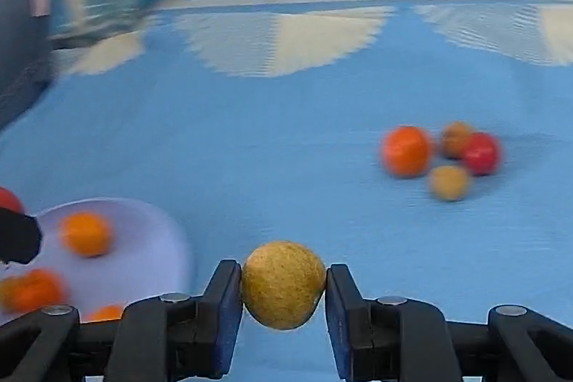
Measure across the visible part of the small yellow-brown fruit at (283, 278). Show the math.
Real span: about 2.2 cm
Edge pixels: (267, 326), (295, 243)
Span in the image = sqrt((295 - 267)^2 + (326 - 243)^2) = 88 px
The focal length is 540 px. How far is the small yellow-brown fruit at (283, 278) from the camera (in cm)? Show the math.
Depth = focal length * real span / span in the image = 540 * 2.2 / 88 = 13.5 cm
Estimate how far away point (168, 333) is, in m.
0.087
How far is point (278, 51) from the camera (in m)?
0.564
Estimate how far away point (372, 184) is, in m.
0.392
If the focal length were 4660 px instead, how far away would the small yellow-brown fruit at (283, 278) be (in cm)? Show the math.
Depth = focal length * real span / span in the image = 4660 * 2.2 / 88 = 116.5 cm
